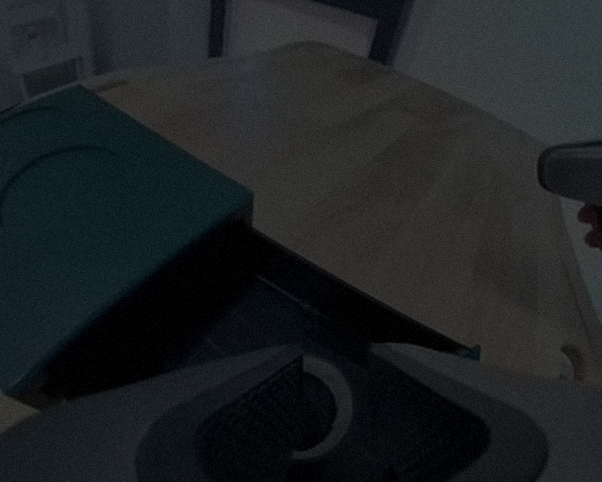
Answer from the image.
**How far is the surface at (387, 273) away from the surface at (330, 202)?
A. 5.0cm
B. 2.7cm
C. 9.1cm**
C

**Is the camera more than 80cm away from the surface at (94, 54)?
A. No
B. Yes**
B

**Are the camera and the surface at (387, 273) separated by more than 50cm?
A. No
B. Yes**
A

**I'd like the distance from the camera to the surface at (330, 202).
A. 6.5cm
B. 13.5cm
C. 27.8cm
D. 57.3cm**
C

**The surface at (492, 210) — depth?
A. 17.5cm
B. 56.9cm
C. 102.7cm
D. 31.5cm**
D

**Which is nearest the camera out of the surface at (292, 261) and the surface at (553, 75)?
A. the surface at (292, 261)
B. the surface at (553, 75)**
A

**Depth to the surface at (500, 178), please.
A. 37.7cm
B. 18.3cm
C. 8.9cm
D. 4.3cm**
A

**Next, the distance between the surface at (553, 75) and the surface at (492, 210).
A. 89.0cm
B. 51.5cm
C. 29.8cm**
A

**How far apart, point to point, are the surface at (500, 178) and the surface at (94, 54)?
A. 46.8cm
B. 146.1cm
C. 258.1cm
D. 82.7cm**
C

